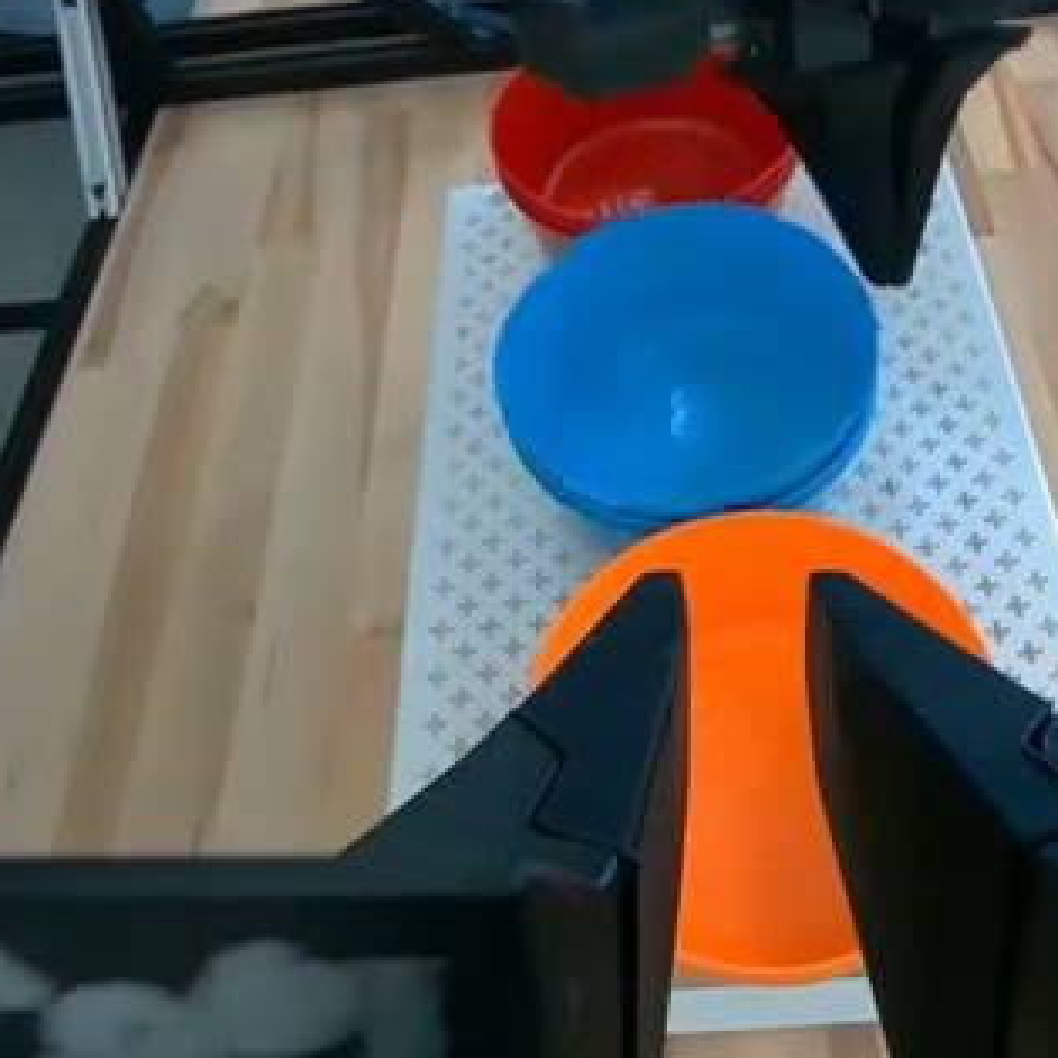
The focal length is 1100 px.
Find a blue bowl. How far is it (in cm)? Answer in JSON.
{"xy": [689, 338], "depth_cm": 39.7}
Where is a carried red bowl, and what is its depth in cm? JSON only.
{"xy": [608, 160], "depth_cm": 46.0}
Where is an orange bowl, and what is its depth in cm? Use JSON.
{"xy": [763, 908], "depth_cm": 27.7}
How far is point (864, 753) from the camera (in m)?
0.088
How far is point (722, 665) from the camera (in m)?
0.311
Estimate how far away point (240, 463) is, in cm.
57.3
